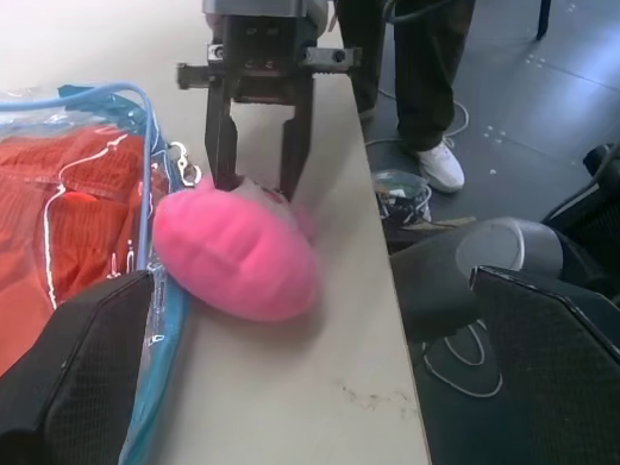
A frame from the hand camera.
How many cm is the pink plush charm from the camera along each axis? The axes are x right, y down, z forward; give signed x, y, z.
(-1.2, -0.1, 21.3)
